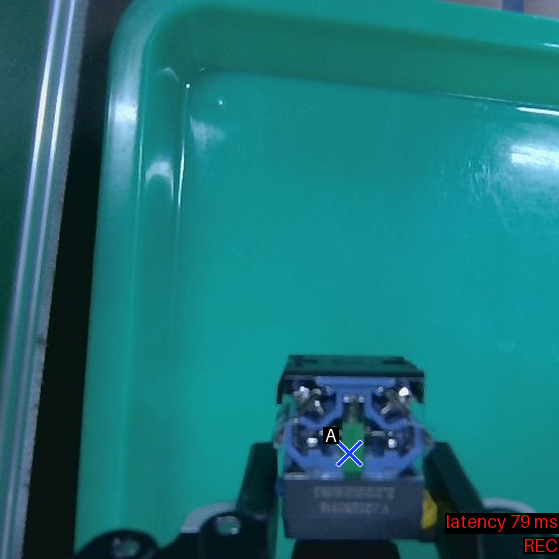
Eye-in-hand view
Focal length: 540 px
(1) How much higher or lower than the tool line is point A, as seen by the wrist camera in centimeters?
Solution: up by 1.9
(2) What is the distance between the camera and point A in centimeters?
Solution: 13.2
